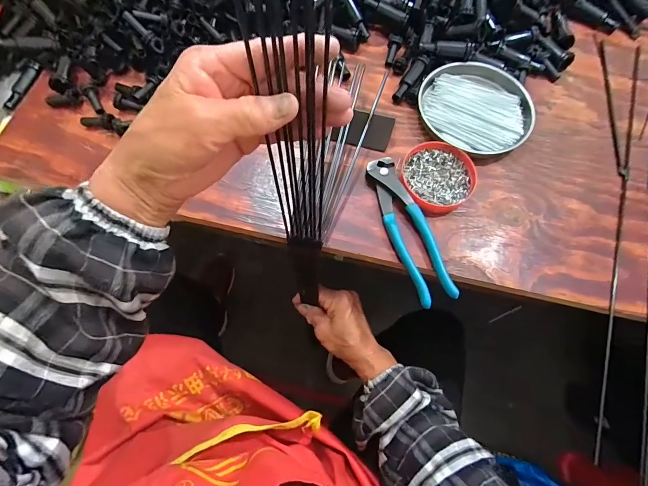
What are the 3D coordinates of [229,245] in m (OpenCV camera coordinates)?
(-0.331, 0.008, 1.198)

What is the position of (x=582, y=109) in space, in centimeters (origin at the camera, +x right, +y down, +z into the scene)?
(33.0, -17.0, 43.8)

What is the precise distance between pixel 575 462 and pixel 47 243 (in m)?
1.191

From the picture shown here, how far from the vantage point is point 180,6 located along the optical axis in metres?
0.429

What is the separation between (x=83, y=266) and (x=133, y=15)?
0.361 m

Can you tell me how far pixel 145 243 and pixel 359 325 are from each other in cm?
25.7

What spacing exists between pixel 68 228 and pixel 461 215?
1.143ft

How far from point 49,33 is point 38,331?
425 mm

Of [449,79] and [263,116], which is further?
[449,79]

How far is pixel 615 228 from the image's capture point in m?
0.378

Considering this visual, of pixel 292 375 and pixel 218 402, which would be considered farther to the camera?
pixel 292 375

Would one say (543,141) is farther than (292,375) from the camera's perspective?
No

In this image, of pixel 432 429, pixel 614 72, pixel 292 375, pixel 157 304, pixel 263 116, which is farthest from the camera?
pixel 292 375

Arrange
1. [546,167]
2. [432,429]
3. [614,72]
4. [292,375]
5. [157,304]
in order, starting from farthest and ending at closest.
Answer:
[292,375] > [157,304] > [614,72] > [546,167] > [432,429]

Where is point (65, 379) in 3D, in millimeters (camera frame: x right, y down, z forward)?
(-164, 86, 218)

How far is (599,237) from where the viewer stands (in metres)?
0.369

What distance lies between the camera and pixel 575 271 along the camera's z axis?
0.351 metres

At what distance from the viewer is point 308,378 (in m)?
1.122

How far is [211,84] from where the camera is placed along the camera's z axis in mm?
206

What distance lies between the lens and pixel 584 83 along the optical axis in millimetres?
453

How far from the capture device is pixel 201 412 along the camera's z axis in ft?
1.551

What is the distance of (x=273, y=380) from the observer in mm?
1155

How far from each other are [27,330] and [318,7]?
46.4 cm
